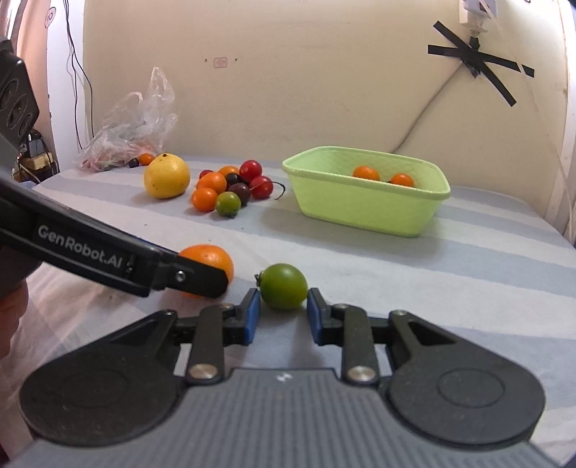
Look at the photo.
Query: depth of the point at (x=348, y=71)
Report lengths in centimeters.
Result: About 40.3 centimeters
Query: What's the distance to the point at (x=432, y=111) from the camera position (centimeters)?
Result: About 38.3 centimeters
Query: Assess if the point at (x=110, y=196) is at a larger distance from the camera than the point at (x=369, y=329). Write 1 for yes and 0 for no.
Result: 1
Query: Looking at this photo, is the point at (x=352, y=380) farther from the camera than the point at (x=430, y=86)? Write 1 for yes and 0 for no.
Result: 0
Query: Estimate the camera's range to the point at (x=178, y=221). Report lengths in centimeters.
Result: About 26.4 centimeters
Query: How far do you reckon the point at (x=432, y=111) is from the point at (x=369, y=329) (centimeters)?
Result: About 45.7 centimeters
